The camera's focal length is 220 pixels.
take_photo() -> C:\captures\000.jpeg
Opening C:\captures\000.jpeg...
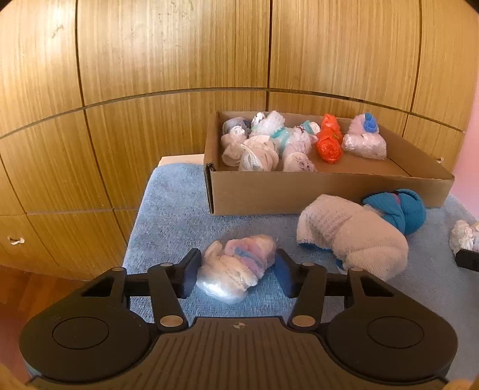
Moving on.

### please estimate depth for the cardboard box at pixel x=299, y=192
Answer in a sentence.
The cardboard box at pixel x=299, y=192 is at a depth of 19.4 centimetres.

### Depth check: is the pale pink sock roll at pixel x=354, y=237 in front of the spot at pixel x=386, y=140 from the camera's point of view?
Yes

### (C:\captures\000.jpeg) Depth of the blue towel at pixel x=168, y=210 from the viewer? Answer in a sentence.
The camera is separated from the blue towel at pixel x=168, y=210 by 22.2 centimetres.

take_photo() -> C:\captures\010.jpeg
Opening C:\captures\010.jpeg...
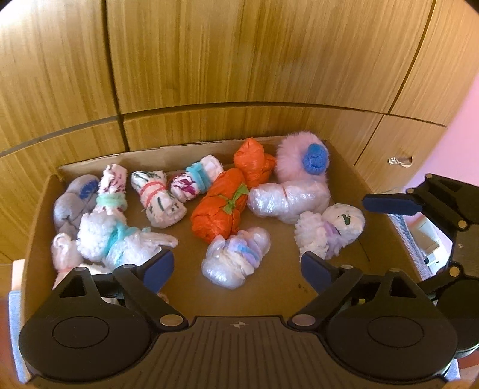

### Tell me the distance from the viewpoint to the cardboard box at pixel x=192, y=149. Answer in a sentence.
In camera coordinates, the cardboard box at pixel x=192, y=149 has a depth of 22.2 centimetres.

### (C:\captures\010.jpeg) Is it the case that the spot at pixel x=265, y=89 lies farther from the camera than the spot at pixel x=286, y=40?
Yes

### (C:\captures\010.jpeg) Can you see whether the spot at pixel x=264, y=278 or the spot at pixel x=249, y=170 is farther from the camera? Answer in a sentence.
Of the pair the spot at pixel x=264, y=278 and the spot at pixel x=249, y=170, the one farther out is the spot at pixel x=249, y=170.

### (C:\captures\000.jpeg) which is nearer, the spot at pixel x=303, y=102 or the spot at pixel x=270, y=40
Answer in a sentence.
From the camera's viewpoint, the closer of the spot at pixel x=303, y=102 and the spot at pixel x=270, y=40 is the spot at pixel x=270, y=40.

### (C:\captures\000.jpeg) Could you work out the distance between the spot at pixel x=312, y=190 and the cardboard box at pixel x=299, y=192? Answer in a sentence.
The spot at pixel x=312, y=190 and the cardboard box at pixel x=299, y=192 are 1.2 centimetres apart.

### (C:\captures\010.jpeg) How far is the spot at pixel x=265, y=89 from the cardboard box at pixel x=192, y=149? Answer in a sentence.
The real-world distance between the spot at pixel x=265, y=89 and the cardboard box at pixel x=192, y=149 is approximately 9.6 centimetres.

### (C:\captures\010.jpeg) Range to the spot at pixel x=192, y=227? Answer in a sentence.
The depth at the spot at pixel x=192, y=227 is 20.3 centimetres.

